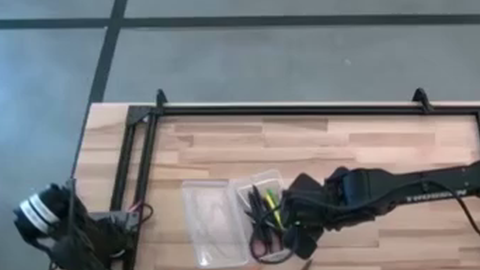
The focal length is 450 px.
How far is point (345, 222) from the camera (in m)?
0.682
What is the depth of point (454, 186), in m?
0.656
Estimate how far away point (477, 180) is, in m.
0.653
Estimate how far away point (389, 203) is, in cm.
66.0
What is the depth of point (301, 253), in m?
0.810
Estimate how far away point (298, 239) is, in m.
0.810
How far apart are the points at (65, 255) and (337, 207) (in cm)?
39.8
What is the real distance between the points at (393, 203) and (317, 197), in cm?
11.8
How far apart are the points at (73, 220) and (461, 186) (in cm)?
56.6
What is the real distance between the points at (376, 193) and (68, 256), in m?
0.449
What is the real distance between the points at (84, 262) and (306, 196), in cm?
33.6
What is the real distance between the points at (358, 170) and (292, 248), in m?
0.215
